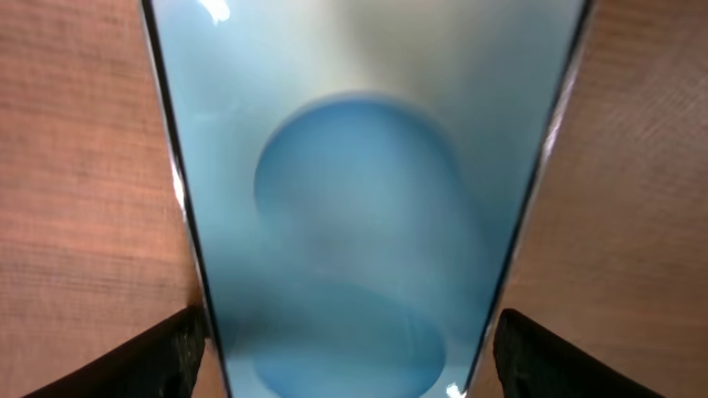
Question: Measure the gap from the fingertips to the phone seen at (x=360, y=110).
Answer: 5.8 centimeters

